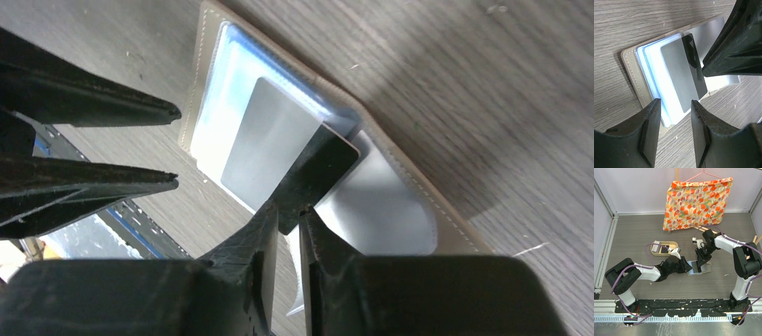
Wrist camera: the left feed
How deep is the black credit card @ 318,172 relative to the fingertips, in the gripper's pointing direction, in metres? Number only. 0.006
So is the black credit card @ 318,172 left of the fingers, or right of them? right
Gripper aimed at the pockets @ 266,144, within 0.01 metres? No
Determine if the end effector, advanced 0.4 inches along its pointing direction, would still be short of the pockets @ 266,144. Yes
